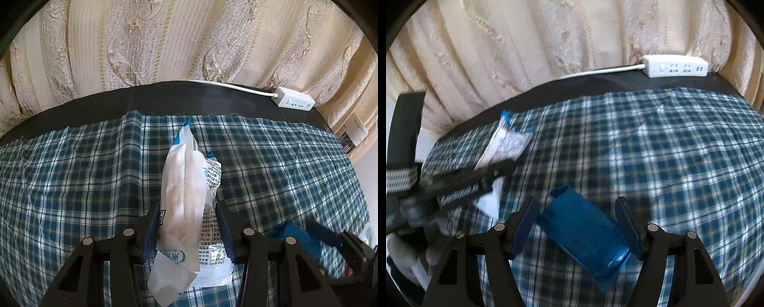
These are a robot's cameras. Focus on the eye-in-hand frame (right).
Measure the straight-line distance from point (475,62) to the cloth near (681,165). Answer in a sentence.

Measured point to point, point (475,62) and the cloth near (681,165) are 447 mm apart.

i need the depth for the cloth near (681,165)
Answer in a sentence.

The scene depth at the cloth near (681,165) is 126 mm.

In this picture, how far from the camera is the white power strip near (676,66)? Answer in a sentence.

The white power strip near (676,66) lies at roughly 204 mm from the camera.

